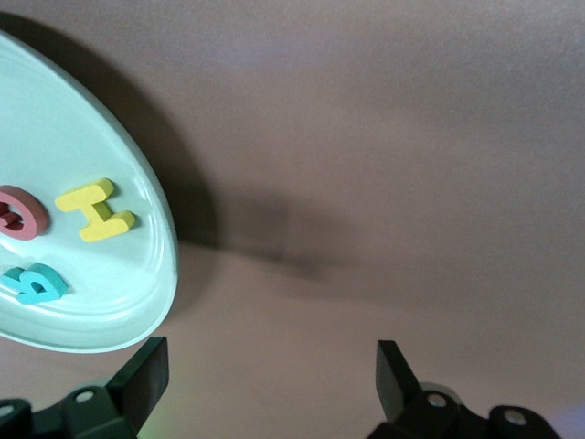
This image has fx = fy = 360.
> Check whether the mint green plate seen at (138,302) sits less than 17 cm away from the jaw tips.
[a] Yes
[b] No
a
